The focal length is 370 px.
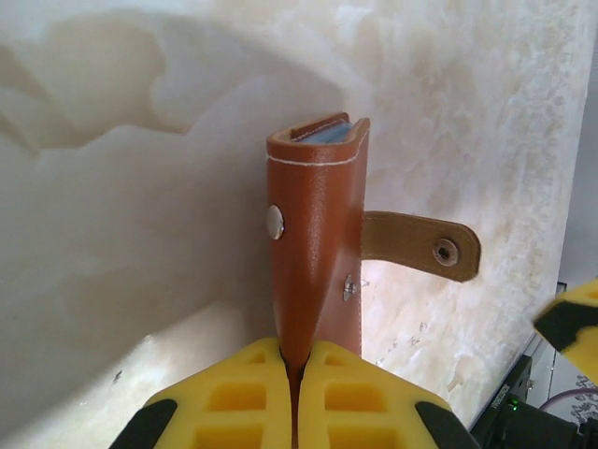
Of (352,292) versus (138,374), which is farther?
(352,292)

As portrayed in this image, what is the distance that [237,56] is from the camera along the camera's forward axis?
0.10 meters

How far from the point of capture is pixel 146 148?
0.09m

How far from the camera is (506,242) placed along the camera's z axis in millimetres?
320

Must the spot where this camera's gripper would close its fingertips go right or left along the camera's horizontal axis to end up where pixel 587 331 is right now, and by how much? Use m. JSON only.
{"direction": "right", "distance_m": 0.095}

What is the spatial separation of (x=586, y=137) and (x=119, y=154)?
2.071 feet

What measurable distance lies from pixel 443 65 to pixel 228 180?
14.5cm

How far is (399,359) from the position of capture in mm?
209

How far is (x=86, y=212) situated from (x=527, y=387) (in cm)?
53.4

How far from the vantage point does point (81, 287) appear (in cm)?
8.6

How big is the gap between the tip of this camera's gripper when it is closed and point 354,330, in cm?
4.9

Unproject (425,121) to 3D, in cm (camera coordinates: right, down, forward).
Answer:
(6.8, -5.4, 18.6)

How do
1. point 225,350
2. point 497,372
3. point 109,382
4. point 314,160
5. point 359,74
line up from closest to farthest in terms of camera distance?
point 314,160, point 109,382, point 225,350, point 359,74, point 497,372

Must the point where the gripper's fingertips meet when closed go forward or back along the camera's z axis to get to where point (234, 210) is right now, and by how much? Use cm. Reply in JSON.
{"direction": "forward", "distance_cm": 1.9}

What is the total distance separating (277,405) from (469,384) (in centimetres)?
31.3

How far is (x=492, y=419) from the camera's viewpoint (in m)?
0.35

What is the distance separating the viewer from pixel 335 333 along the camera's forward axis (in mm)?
108

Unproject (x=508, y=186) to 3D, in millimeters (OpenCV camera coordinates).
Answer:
(177, -34, 299)

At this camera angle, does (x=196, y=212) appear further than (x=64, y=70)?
Yes

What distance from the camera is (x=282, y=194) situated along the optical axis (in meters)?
0.07

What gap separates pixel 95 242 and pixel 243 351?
4.3 centimetres

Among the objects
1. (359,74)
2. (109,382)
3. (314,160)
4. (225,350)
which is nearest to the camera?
(314,160)

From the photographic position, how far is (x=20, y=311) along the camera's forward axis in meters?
0.08

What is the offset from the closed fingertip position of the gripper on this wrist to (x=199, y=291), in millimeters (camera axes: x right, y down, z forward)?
(-28, -15, 15)

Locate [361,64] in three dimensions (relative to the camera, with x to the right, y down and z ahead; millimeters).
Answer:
(27, -64, 144)

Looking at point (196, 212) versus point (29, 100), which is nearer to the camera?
point (29, 100)

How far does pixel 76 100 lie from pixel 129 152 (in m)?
0.01
